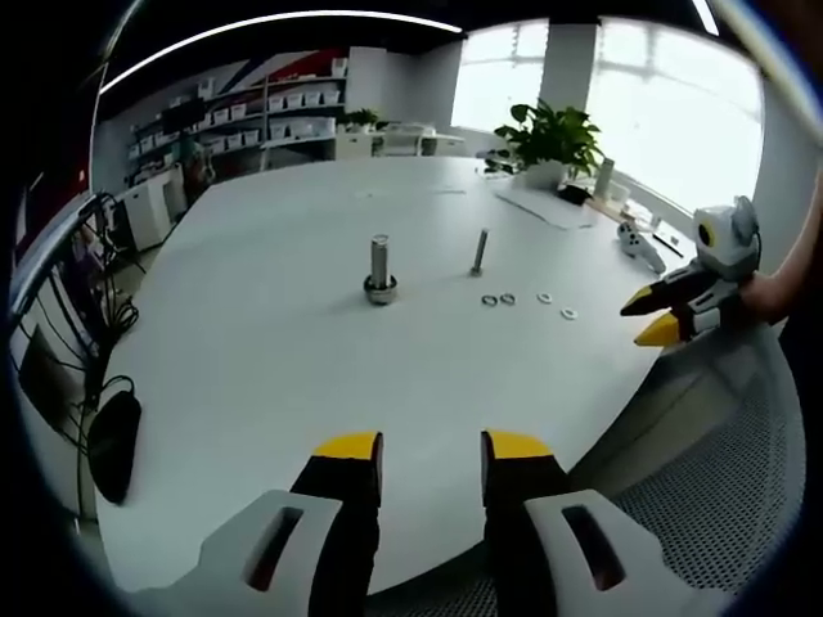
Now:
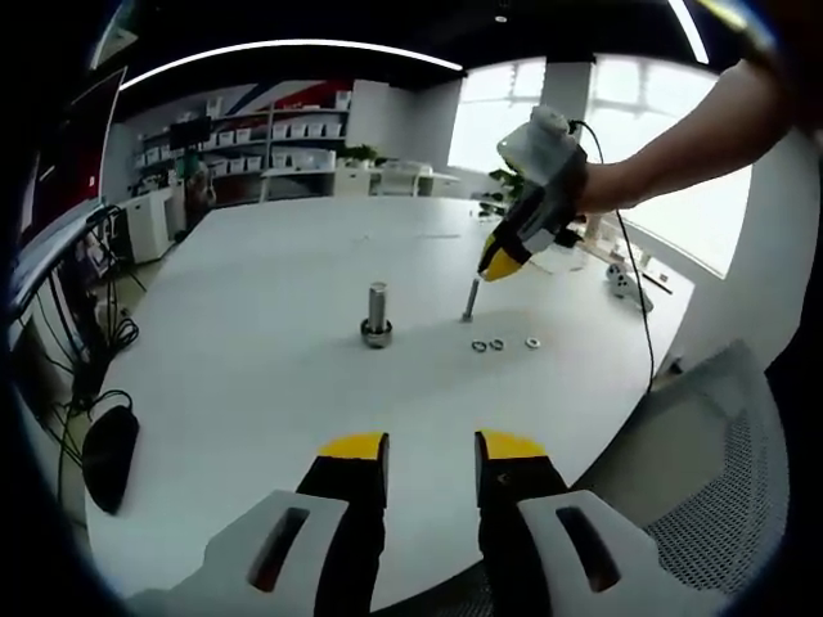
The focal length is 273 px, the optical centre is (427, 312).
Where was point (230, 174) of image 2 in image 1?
[228, 150]
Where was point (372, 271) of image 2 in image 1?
[375, 228]
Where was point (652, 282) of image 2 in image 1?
[663, 244]
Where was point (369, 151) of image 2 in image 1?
[369, 115]
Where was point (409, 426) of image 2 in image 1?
[416, 386]
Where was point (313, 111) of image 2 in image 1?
[309, 80]
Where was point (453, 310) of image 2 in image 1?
[460, 265]
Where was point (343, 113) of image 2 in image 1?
[341, 80]
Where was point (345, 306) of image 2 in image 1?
[347, 265]
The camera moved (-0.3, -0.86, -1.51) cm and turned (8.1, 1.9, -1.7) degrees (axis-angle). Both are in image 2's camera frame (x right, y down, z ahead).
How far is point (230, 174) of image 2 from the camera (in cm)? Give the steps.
Same point in image 1: (228, 150)
Lens distortion: too large to triangulate
Depth ≈ 335.5 cm
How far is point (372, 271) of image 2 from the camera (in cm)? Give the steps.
Same point in image 1: (375, 228)
Lens distortion: small
With the camera's turn undone = (375, 228) rotated by (-8.1, -1.9, 1.7) degrees = (369, 267)
Disparity in y = 267 - 271 = -4 px, too small to triangulate
Depth ≈ 45.0 cm
